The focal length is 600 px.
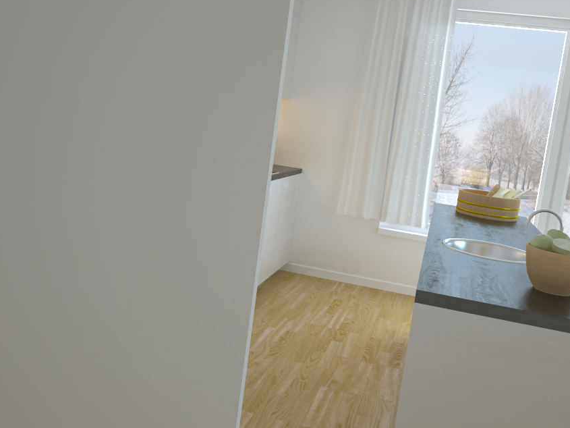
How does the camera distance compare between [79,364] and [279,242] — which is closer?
[79,364]

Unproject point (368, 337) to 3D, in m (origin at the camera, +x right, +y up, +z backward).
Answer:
(0.57, -0.83, -4.08)

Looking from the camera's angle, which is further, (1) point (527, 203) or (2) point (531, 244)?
(1) point (527, 203)

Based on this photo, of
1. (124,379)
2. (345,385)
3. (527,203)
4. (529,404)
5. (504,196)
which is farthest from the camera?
(527,203)

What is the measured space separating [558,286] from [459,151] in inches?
130

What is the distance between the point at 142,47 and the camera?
96 cm

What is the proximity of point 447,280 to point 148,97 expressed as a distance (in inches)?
51.0

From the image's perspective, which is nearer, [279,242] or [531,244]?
[531,244]

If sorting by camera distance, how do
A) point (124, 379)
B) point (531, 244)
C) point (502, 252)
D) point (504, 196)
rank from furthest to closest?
point (504, 196), point (502, 252), point (531, 244), point (124, 379)

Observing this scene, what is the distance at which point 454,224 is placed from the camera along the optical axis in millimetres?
3190

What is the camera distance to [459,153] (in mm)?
5063

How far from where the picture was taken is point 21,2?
3.30 feet

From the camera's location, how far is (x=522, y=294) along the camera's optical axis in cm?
189

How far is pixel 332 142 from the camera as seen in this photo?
17.2 feet

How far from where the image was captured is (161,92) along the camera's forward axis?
96 centimetres

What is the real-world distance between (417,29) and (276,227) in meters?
2.03

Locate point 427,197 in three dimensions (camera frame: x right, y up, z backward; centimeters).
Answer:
(121, 14, -504)

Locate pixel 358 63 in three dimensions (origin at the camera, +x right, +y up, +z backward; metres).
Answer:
(0.64, 1.31, -5.10)

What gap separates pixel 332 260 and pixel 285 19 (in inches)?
180

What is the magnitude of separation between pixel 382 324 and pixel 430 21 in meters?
2.47

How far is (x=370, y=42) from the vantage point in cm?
498

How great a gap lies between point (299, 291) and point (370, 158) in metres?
1.27

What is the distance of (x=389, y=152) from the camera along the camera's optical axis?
5079 millimetres
